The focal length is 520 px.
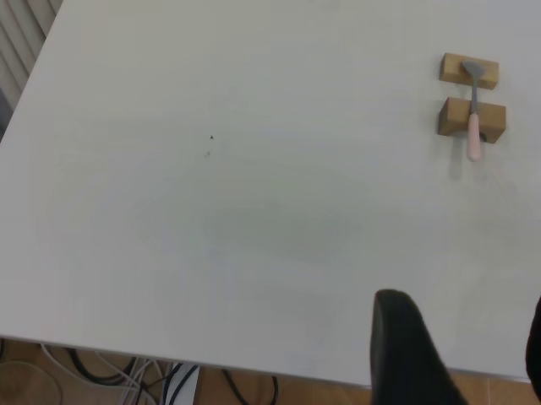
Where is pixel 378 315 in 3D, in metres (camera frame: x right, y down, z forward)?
(0.023, 0.024, 0.116)

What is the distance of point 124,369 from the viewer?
127.0 cm

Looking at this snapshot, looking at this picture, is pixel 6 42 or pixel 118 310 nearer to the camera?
pixel 118 310

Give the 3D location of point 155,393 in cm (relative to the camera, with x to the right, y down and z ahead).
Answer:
(-28.7, 44.4, 124.8)

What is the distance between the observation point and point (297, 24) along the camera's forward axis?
24.65 inches

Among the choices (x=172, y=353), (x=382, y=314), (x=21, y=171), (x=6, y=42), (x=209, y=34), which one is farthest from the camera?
(x=6, y=42)

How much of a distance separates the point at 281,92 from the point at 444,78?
185 millimetres

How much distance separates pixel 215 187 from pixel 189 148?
56mm

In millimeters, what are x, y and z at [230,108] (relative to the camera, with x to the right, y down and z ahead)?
(-50, -110, 569)

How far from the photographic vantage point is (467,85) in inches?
23.26

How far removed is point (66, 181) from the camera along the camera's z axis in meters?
0.523

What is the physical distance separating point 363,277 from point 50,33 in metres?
0.453

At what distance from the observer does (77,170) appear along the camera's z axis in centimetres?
53.0

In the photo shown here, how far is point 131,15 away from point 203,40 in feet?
0.310

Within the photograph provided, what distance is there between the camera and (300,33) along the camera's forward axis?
2.032 feet

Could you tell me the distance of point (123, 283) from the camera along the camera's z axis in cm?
47.9

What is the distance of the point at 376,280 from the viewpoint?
0.487 metres

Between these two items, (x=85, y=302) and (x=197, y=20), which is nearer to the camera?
(x=85, y=302)

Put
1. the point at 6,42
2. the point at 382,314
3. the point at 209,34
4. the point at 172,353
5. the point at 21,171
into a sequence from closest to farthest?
the point at 382,314, the point at 172,353, the point at 21,171, the point at 209,34, the point at 6,42

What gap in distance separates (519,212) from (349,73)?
0.236m

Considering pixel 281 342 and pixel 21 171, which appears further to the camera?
pixel 21 171

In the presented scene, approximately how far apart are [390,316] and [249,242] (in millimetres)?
395

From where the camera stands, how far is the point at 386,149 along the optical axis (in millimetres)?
551
